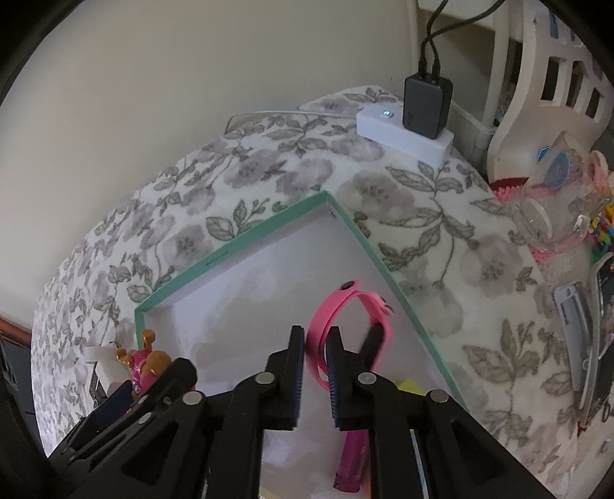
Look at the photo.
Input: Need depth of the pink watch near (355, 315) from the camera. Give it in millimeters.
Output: It's about 177 millimetres away.
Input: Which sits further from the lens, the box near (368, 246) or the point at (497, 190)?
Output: The point at (497, 190) is more distant.
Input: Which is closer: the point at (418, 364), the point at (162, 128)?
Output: The point at (418, 364) is closer to the camera.
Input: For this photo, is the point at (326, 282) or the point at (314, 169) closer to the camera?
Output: The point at (326, 282), by the look of it.
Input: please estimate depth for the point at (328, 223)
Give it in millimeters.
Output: Looks like 214 millimetres.
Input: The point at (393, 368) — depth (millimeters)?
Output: It's 154 millimetres away.
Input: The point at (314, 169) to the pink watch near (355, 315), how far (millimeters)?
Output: Somewhere around 168 millimetres.
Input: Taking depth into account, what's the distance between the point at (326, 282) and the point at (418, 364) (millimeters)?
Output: My estimate is 97 millimetres.
